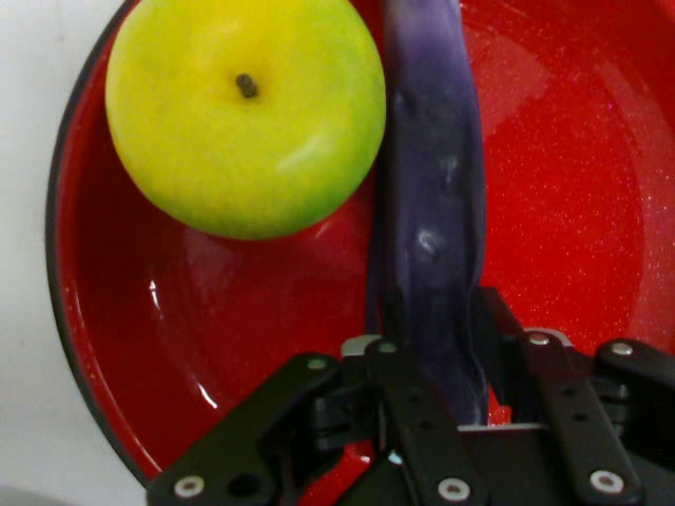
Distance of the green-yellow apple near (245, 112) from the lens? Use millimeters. The depth is 171 millimeters.
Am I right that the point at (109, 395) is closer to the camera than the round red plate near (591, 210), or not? yes
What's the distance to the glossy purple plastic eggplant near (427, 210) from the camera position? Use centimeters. Close to 18.8 centimeters.
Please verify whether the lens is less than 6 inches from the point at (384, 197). no
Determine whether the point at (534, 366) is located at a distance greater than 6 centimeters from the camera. yes
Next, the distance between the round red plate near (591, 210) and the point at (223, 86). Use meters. I get 0.149 meters.
